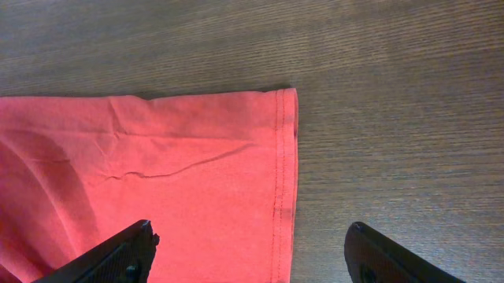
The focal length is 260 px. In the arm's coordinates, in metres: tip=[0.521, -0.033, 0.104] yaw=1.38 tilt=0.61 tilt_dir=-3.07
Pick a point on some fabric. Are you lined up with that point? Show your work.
Fabric: at (181, 161)
Spot straight below the gripper: (274, 206)
Offset right in the image ≈ -0.080 m
Offset up in the image ≈ 0.035 m
Image right, in the arm's axes = (cos(yaw), sin(yaw)) = (cos(1.38), sin(1.38)) = (0.190, 0.982)
Image up, in the arm's axes = (-sin(yaw), cos(yaw)) = (-0.982, 0.190)
Move = offset right × image right + offset up × image up = -0.080 × (0.190, 0.982) + 0.035 × (-0.982, 0.190) = (-0.050, -0.072) m
Goal = tip + move = (0.521, -0.033) + (-0.050, -0.072) = (0.471, -0.105) m
Length of the move = √((-0.050)² + (-0.072)²) = 0.088 m
Lined up (within 0.02 m)? 0.088 ≥ 0.02, so no
